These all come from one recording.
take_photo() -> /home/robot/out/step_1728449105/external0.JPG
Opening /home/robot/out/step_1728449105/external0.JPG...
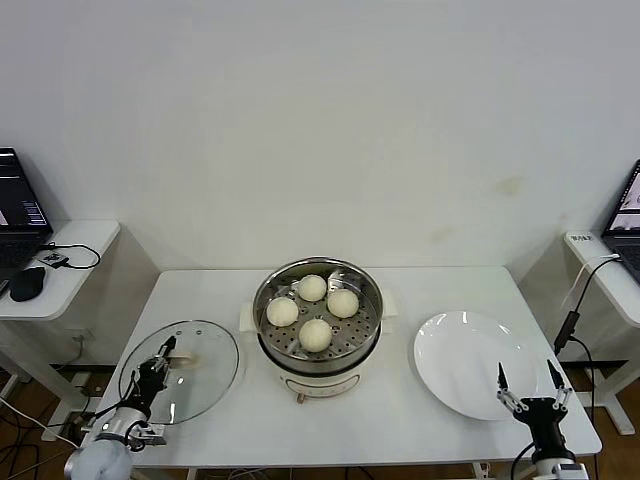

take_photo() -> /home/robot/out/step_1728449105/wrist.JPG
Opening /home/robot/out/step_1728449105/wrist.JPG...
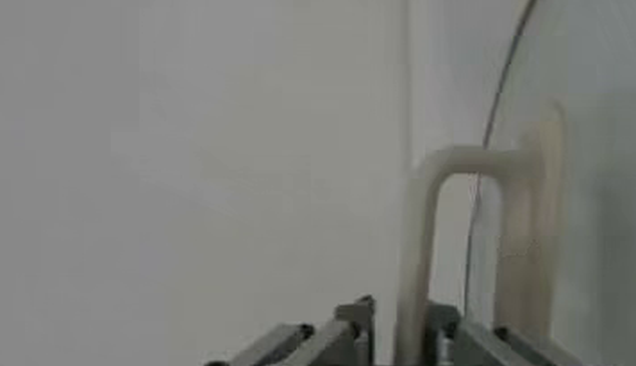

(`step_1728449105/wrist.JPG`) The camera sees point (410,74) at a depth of 0.55m.
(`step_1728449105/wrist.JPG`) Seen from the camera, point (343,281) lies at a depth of 0.56m.
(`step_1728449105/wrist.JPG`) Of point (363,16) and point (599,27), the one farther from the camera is point (363,16).
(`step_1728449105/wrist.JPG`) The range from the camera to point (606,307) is 0.22m.
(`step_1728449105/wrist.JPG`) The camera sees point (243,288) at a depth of 0.56m.
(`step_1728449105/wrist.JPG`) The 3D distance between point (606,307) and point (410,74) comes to 0.37m.
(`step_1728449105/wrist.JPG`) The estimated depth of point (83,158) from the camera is 0.56m.
